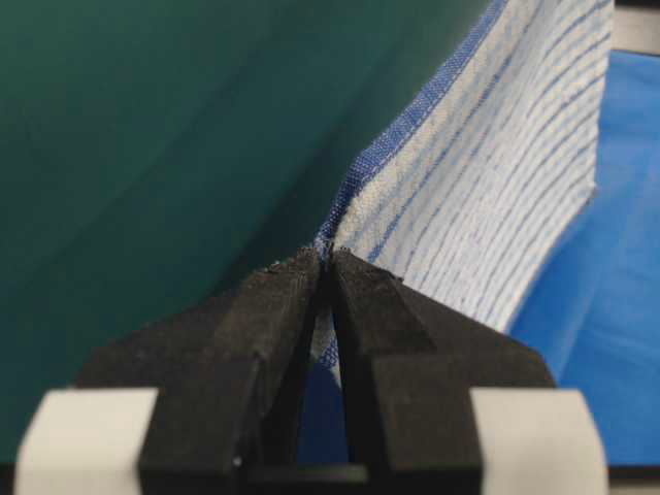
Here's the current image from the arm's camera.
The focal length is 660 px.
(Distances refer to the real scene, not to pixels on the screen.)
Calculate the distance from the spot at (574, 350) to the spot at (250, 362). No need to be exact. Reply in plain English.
It's about 392 mm.
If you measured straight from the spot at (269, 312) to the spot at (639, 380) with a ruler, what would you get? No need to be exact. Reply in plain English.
About 373 mm.
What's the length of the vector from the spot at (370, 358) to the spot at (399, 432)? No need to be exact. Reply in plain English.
I get 17 mm.
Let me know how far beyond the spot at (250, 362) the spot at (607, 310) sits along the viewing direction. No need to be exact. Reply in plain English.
by 360 mm
